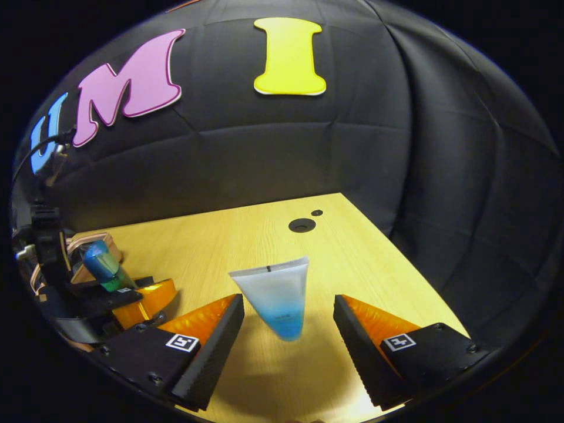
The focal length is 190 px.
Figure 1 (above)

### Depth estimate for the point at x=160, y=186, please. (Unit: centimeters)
Seen from the camera, the point at x=160, y=186 lies at a depth of 40.5 cm.

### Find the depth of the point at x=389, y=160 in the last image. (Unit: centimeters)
From the lens, the point at x=389, y=160 in the last image is about 47.3 cm away.

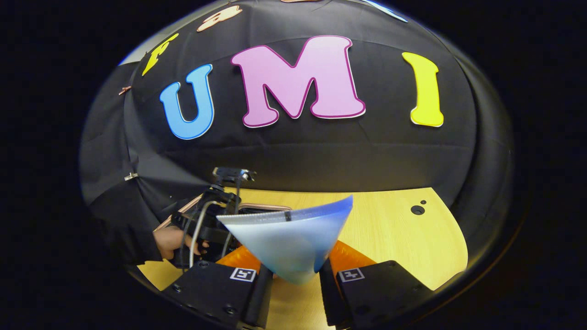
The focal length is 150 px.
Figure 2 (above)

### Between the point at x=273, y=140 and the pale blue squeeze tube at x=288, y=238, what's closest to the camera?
The nearer to the camera, of the point at x=273, y=140 and the pale blue squeeze tube at x=288, y=238, is the pale blue squeeze tube at x=288, y=238.

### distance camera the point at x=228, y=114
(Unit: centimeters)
From the lens, the point at x=228, y=114 is about 41.6 cm away.

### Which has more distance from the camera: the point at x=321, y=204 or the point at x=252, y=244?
Depth comparison of the point at x=252, y=244 and the point at x=321, y=204: the farther is the point at x=321, y=204.

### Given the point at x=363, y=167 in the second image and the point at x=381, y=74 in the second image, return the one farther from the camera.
When the point at x=363, y=167 in the second image and the point at x=381, y=74 in the second image are compared by camera distance, the farther is the point at x=363, y=167 in the second image.

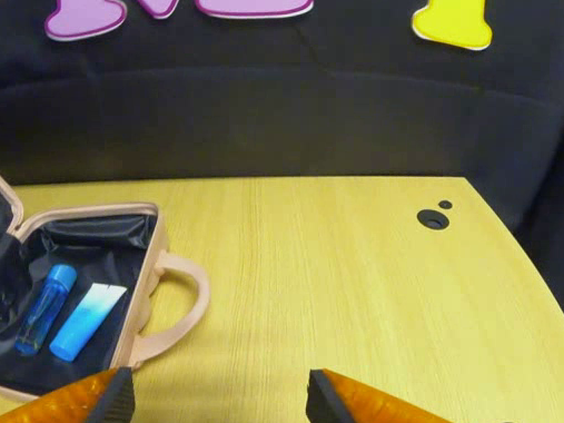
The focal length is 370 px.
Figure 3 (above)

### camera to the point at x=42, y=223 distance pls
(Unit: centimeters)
The distance between the camera and the point at x=42, y=223 comes out to 45.0 cm.

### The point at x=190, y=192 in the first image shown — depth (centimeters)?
The range from the camera to the point at x=190, y=192 in the first image shown is 43.9 cm.

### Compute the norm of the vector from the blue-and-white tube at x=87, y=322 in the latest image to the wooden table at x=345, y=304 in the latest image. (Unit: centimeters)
The blue-and-white tube at x=87, y=322 in the latest image and the wooden table at x=345, y=304 in the latest image sit about 30.7 cm from each other.

